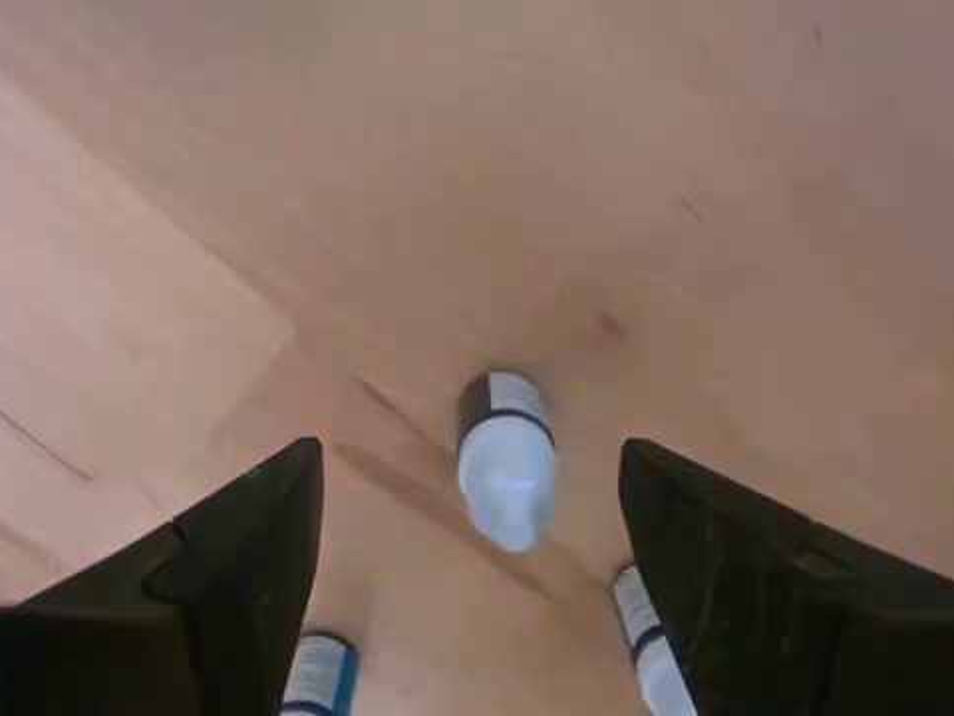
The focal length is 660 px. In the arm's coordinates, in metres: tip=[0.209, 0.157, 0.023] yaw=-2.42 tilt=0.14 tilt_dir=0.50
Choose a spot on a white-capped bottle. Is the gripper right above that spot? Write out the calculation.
White-capped bottle: at (505, 456)
Going straight down, the gripper lands at: (496, 446)
Gap right in the image ≈ 0.002 m
Gap up in the image ≈ -0.001 m
Image right, in the arm's axes = (cos(yaw), sin(yaw)) = (cos(-2.42), sin(-2.42)) = (-0.751, -0.661)
Image up, in the arm's axes = (-sin(yaw), cos(yaw)) = (0.661, -0.751)
Move = gap right × image right + gap up × image up = 0.002 × (-0.751, -0.661) + (-0.001) × (0.661, -0.751) = (-0.002, -0.001) m
Target = tip + move = (0.209, 0.157) + (-0.002, -0.001) = (0.207, 0.156) m
Length of the move = √((-0.002)² + (-0.001)²) = 0.002 m
Lined up (within 0.02 m)? 0.002 < 0.02, so yes
